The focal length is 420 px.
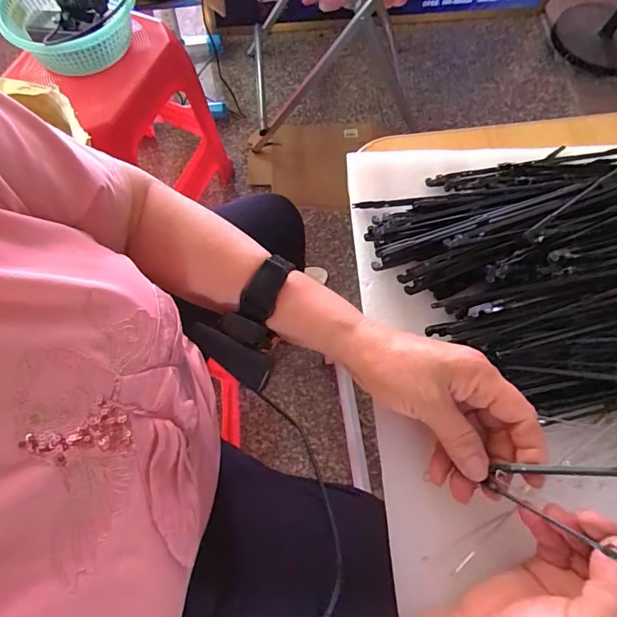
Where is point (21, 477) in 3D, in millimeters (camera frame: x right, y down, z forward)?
(-124, 72, 172)

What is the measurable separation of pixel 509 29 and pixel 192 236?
1.66 m

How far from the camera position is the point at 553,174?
0.38m

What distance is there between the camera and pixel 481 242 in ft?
1.12

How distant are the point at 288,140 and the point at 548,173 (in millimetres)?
996

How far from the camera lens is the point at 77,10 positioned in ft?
2.23

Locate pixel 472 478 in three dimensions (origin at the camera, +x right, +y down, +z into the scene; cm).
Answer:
(10.0, 10.5, 29.0)

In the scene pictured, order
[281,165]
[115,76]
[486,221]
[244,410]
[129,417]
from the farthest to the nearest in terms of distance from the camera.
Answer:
[281,165] → [244,410] → [115,76] → [486,221] → [129,417]

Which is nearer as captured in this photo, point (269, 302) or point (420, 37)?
point (269, 302)

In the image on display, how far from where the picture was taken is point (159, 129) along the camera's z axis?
3.985 ft

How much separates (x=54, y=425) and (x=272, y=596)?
310 mm

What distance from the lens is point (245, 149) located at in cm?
123.3

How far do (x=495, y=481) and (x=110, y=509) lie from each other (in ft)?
0.75

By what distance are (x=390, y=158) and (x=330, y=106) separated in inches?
39.93

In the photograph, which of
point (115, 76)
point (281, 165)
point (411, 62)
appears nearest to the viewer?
point (115, 76)

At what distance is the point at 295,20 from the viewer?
1328 mm

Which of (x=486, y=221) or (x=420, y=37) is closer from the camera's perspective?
(x=486, y=221)

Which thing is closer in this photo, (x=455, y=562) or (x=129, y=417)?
(x=129, y=417)

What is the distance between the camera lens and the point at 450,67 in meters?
1.38

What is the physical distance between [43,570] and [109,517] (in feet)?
0.11

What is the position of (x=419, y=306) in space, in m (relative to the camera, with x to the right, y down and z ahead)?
(0.087, -0.004, 0.356)

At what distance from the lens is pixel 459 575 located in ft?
1.01

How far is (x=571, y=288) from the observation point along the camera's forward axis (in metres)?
0.33
